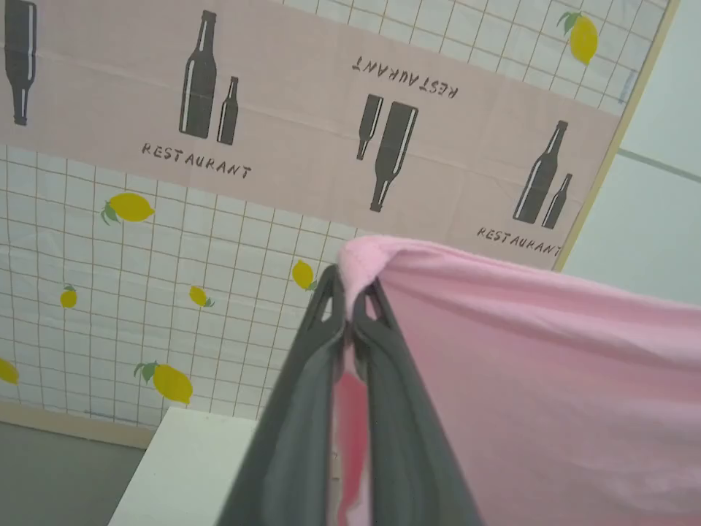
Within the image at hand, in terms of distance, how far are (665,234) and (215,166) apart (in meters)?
1.043

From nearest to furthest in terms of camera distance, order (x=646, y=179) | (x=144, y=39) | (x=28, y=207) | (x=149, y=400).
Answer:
(x=144, y=39) < (x=28, y=207) < (x=149, y=400) < (x=646, y=179)

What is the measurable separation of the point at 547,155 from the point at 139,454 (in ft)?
3.309

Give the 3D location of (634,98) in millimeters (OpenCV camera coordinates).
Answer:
(480, -279, 595)

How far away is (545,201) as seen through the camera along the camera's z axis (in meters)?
0.644

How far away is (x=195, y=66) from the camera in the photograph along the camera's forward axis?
0.503 m

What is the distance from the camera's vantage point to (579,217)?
662 millimetres

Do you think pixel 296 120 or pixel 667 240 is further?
pixel 667 240

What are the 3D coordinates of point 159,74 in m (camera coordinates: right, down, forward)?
(-0.283, -0.281, 0.501)

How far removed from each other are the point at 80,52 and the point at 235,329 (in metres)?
0.505

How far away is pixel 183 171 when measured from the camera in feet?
1.822

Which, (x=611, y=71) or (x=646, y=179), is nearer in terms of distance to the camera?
(x=611, y=71)

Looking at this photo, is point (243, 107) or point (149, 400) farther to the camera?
point (149, 400)

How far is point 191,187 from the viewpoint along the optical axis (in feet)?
1.859

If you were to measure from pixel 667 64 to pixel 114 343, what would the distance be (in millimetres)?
1196

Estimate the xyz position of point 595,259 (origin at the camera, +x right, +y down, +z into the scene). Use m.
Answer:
(0.595, -0.009, 0.882)

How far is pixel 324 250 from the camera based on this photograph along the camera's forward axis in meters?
0.632

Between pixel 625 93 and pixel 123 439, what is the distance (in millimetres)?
1176

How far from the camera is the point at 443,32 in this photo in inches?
20.72

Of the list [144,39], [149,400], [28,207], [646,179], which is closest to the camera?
[144,39]

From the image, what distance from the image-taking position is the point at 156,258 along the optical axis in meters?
0.606

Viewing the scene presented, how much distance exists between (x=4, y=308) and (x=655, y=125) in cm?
132.4

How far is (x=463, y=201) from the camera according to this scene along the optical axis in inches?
24.74
